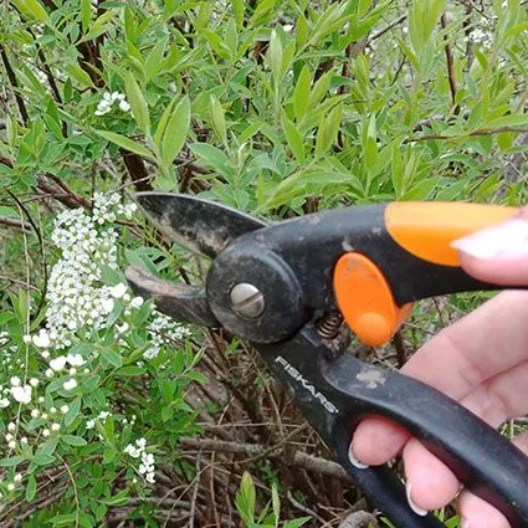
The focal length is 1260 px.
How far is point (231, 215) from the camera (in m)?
0.485
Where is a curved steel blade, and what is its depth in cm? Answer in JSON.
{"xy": [196, 221], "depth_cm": 49.4}
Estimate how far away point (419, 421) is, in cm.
49.4
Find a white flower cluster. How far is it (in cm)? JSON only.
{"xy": [82, 271], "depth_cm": 57.1}
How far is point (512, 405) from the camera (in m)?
0.574
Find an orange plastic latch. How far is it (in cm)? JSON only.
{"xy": [367, 300], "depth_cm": 46.7}
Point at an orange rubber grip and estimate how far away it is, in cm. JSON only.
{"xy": [439, 226], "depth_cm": 43.8}
